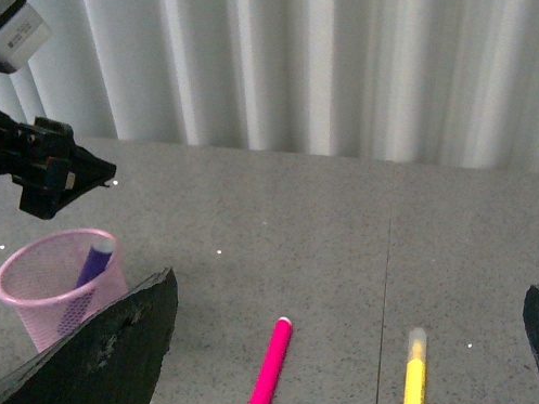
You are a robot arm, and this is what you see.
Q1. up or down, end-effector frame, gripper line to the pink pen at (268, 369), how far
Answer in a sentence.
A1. The TCP, moving up or down in the tool frame to center on the pink pen at (268, 369), needs to go 0.228 m down.

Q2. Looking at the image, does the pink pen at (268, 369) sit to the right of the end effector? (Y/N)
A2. N

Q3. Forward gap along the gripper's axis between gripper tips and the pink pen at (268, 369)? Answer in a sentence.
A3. The pink pen at (268, 369) lies ahead of the gripper tips, along the gripper axis, by 0.156 m.

